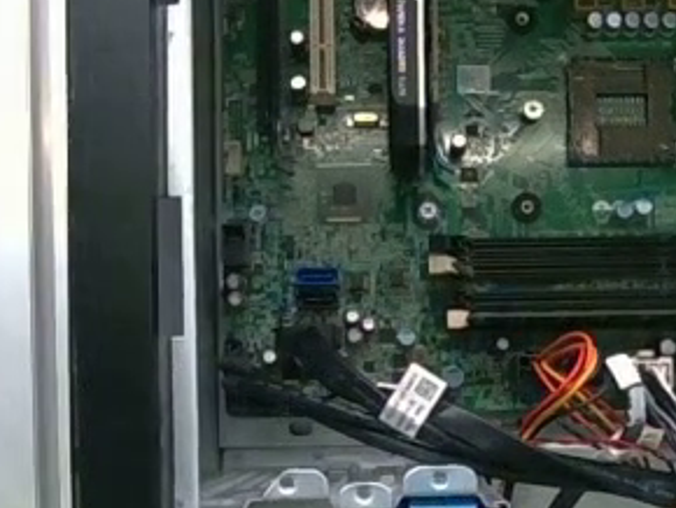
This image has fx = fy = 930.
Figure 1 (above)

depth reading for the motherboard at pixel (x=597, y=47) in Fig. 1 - 14.7 inches
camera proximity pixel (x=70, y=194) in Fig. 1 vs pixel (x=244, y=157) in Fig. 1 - Pixel (x=70, y=194) in Fig. 1
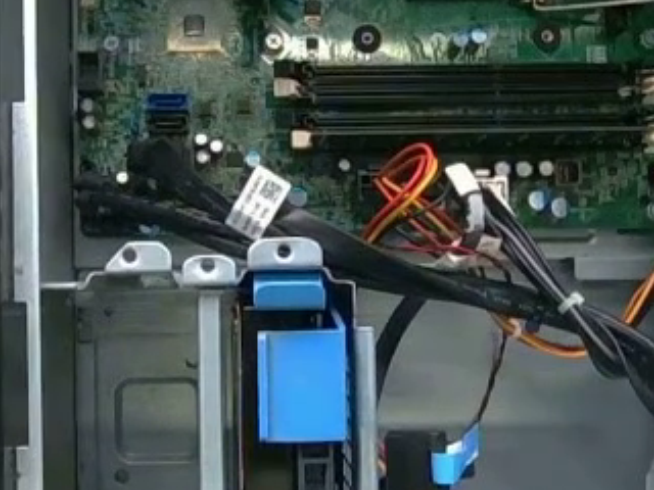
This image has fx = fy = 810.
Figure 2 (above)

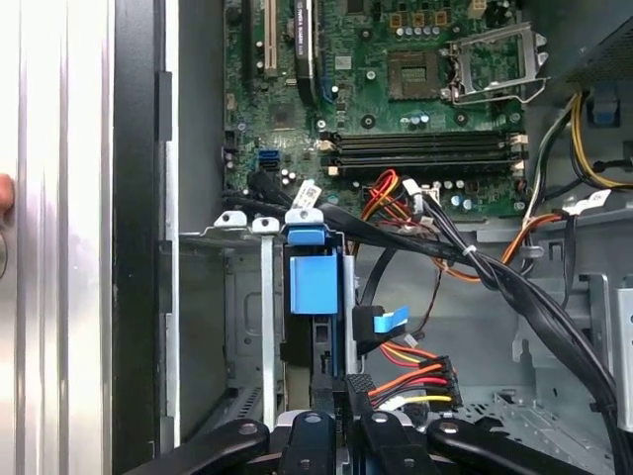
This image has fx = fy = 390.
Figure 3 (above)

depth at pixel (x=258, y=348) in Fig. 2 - 7.4 inches
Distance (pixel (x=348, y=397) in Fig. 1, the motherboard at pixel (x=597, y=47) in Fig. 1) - 7.0 inches
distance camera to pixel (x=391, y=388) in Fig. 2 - 13.8 inches
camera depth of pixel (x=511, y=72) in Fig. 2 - 13.3 inches
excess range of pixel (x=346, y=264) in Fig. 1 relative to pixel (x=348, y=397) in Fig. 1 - 2.5 inches
